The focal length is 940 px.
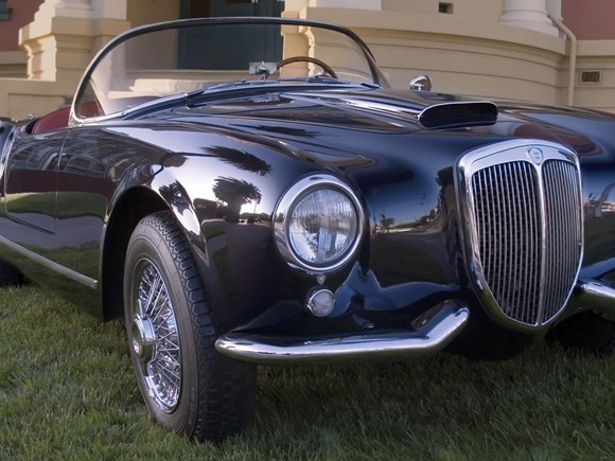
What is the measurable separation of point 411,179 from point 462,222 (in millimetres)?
182

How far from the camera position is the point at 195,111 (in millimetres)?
3452

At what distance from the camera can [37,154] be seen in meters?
3.95

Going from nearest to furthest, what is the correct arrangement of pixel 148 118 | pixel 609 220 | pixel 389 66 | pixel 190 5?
pixel 609 220 < pixel 148 118 < pixel 389 66 < pixel 190 5

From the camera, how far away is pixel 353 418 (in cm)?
292

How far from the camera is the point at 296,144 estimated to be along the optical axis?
2663 mm

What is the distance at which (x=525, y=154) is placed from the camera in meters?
2.69

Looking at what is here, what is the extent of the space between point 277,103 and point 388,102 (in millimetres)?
479

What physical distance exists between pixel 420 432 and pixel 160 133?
49.0 inches

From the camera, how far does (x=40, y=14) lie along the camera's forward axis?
11101 millimetres

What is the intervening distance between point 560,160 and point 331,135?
0.69 meters

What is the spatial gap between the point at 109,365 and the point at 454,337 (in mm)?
1507

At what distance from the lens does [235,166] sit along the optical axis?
2.57 meters

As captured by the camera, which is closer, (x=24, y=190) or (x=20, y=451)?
(x=20, y=451)

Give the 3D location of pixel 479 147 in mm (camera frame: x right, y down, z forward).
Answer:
(488, -234, 2647)

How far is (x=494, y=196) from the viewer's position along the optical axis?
262cm

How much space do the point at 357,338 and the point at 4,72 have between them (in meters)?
12.3

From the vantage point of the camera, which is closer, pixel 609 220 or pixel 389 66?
pixel 609 220

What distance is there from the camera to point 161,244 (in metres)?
2.69

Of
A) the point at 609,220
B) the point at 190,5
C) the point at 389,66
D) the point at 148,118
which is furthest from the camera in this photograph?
the point at 190,5

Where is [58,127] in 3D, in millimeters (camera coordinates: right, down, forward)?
(-1116, -462, 4239)

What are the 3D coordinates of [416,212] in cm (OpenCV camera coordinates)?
(30, -5, 256)

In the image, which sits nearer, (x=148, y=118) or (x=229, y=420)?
(x=229, y=420)
